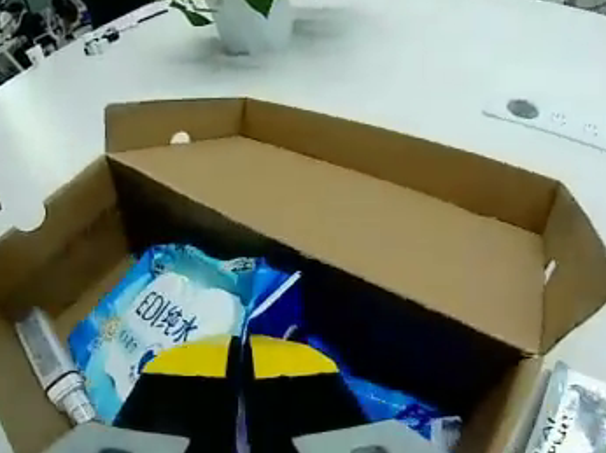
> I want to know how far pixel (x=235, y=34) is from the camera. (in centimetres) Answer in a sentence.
The distance from the camera to pixel (x=235, y=34) comes out to 55.8 centimetres.
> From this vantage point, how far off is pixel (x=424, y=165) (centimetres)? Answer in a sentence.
Pixel (x=424, y=165) appears at a camera distance of 26.2 centimetres.
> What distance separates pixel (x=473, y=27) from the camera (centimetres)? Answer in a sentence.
The camera is separated from pixel (x=473, y=27) by 52.8 centimetres.
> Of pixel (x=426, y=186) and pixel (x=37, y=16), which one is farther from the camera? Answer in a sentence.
Between pixel (x=37, y=16) and pixel (x=426, y=186), the more distant from the lens is pixel (x=37, y=16).
